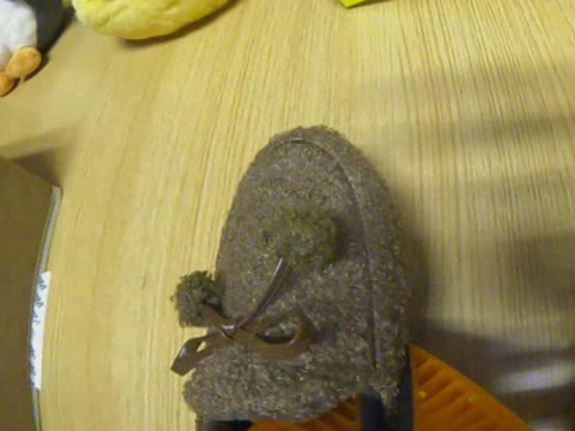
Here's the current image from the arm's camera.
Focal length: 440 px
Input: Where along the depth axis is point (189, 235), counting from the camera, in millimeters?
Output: roughly 275 mm
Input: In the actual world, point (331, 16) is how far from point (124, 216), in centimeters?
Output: roughly 22.7 cm
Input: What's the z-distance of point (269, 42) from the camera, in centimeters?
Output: roughly 31.6 cm
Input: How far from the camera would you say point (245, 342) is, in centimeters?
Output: roughly 12.6 cm
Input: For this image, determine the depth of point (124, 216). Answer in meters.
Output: roughly 0.308 m
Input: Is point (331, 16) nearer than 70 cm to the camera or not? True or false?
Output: true
